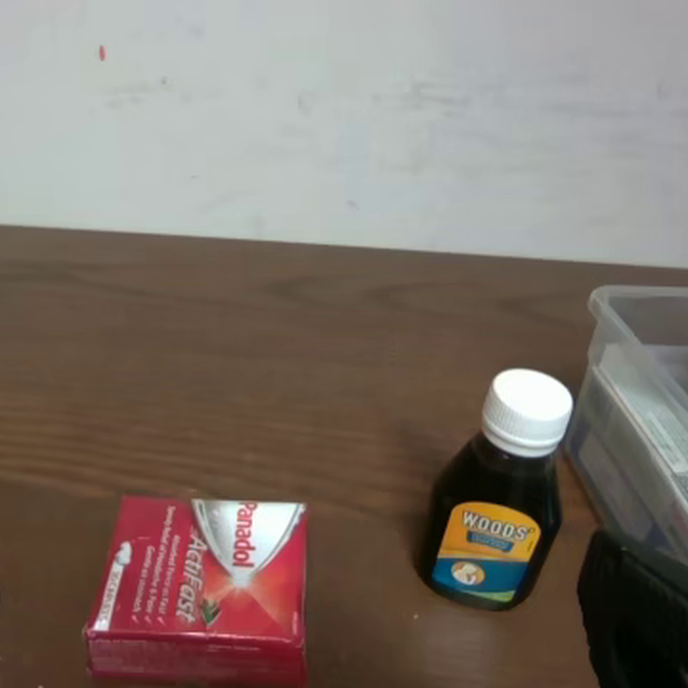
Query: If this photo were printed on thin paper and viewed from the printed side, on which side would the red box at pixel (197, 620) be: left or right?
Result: left
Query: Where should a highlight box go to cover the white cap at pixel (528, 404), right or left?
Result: right
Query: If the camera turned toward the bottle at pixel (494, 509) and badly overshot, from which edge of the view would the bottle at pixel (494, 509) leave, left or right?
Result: left
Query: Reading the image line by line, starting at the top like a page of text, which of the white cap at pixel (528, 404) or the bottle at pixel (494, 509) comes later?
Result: the bottle
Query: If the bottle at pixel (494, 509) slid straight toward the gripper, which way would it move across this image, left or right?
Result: left
